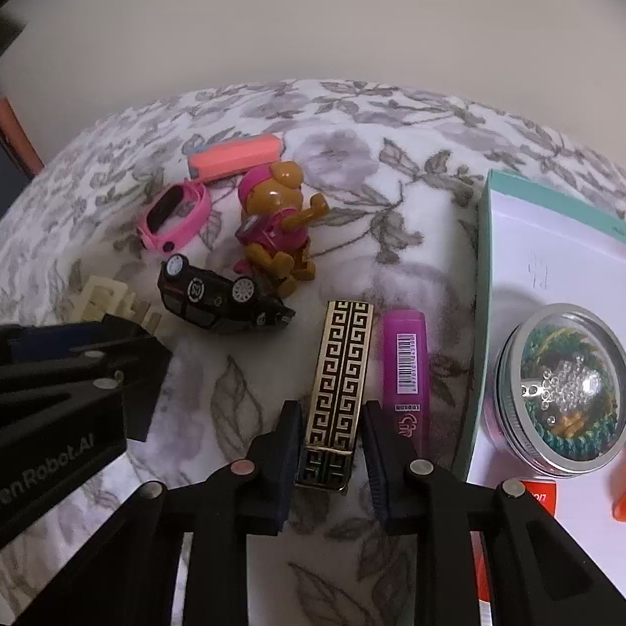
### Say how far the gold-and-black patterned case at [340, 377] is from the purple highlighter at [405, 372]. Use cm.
2.7

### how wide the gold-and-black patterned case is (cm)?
2.1

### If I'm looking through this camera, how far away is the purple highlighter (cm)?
12.3

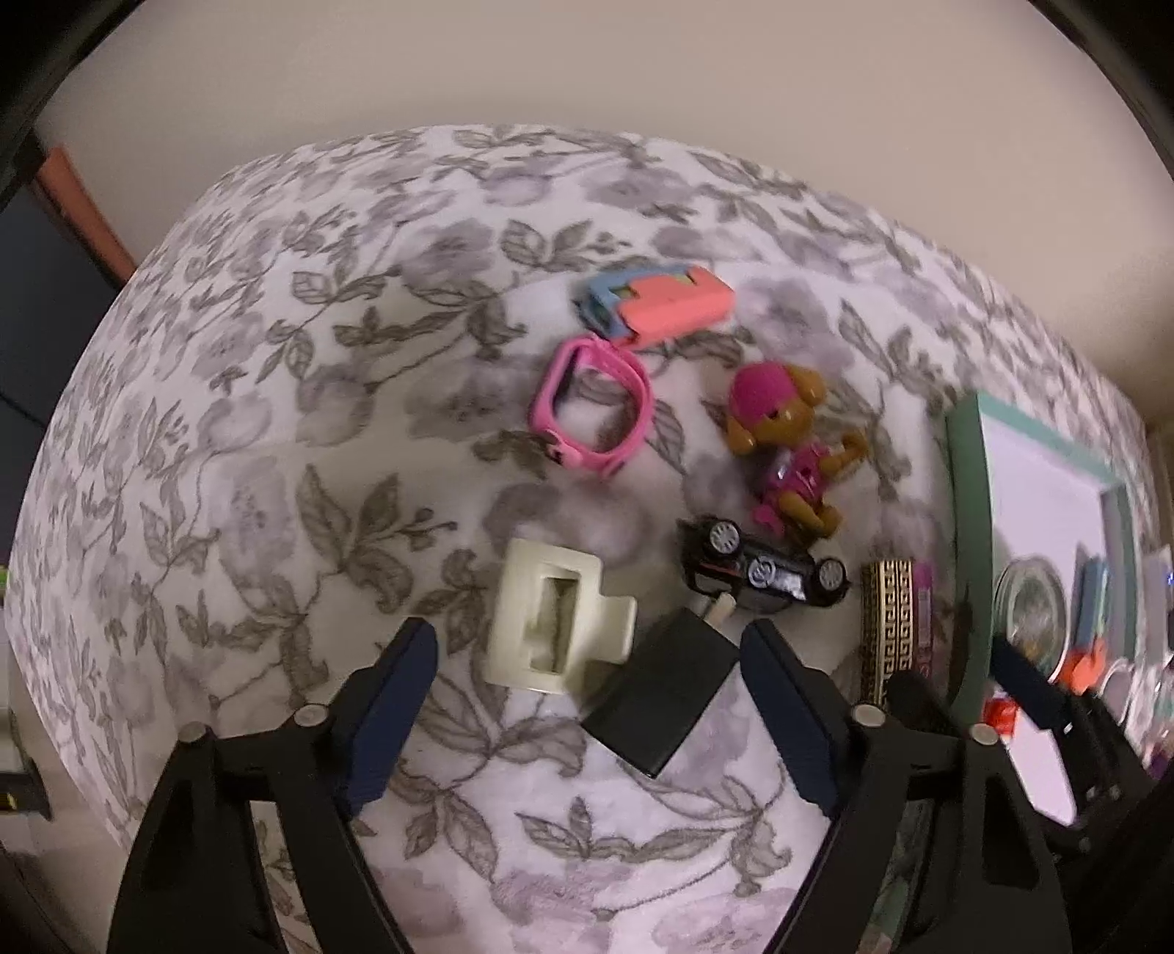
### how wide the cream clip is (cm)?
4.7

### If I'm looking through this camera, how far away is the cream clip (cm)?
16.1

